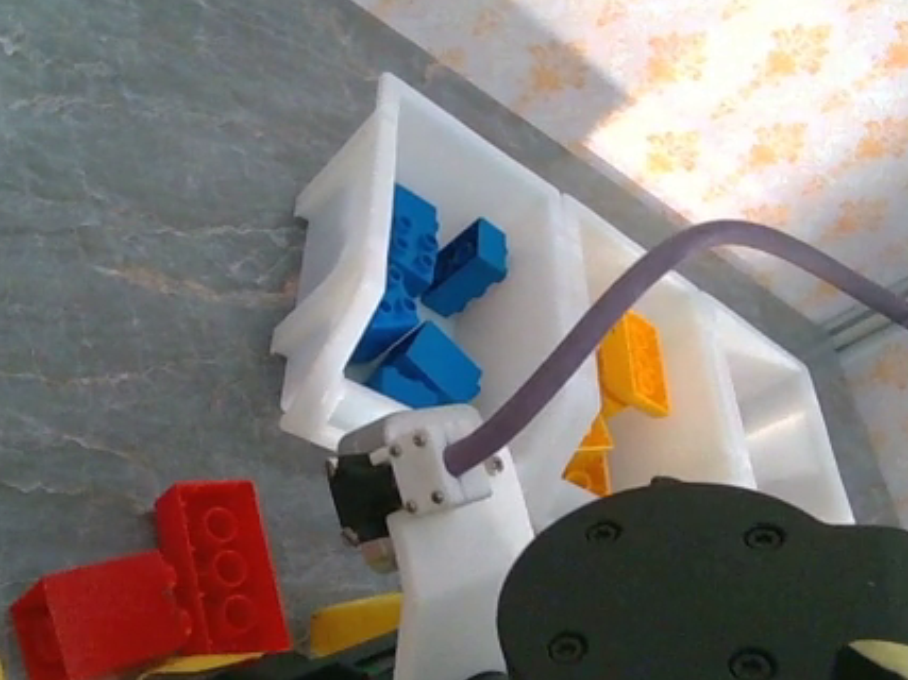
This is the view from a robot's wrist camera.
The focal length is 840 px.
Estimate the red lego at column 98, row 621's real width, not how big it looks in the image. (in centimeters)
About 3.2 centimeters

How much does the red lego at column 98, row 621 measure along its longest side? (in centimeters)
About 4.7 centimeters

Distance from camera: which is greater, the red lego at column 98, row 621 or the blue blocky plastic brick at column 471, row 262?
The blue blocky plastic brick

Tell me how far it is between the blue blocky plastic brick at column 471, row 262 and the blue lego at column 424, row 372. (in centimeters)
About 7.9 centimeters

